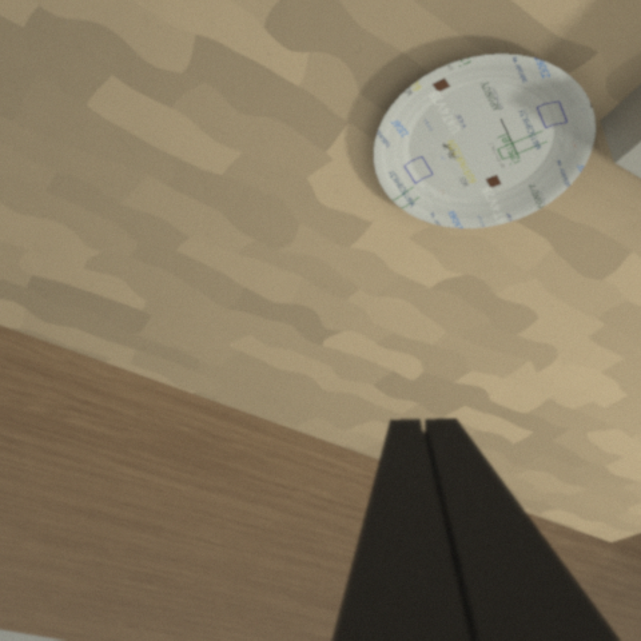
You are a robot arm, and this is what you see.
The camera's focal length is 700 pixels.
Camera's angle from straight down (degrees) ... 53
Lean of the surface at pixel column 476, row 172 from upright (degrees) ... 90
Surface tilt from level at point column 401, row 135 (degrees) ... 21
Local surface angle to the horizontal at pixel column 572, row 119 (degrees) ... 21
